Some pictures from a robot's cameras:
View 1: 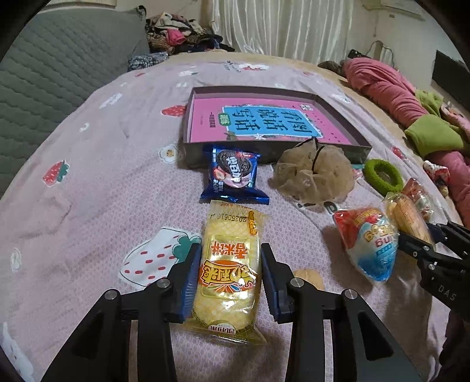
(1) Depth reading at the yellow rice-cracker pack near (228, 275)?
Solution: 10.1 cm
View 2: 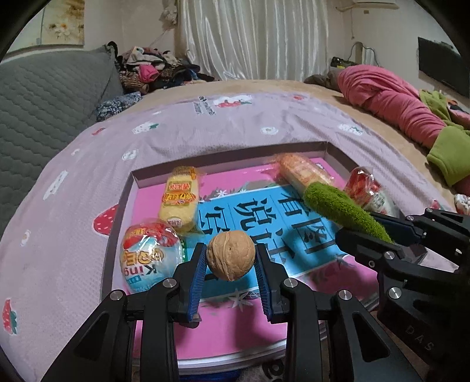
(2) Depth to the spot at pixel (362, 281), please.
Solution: 12.4 cm
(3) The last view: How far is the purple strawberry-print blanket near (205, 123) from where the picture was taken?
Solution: 37.6 cm
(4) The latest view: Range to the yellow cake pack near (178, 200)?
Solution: 18.0 cm
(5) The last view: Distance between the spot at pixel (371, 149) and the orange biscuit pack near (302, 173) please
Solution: 23.0 cm
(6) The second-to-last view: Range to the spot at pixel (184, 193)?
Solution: 18.7 cm
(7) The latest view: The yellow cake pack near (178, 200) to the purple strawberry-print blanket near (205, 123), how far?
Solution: 26.1 cm
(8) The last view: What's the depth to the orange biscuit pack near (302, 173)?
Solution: 20.1 cm
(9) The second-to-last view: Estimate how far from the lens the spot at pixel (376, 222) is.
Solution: 11.3 cm
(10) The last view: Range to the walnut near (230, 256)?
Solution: 10.5 cm
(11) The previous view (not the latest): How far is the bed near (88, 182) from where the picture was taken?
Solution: 18.3 cm
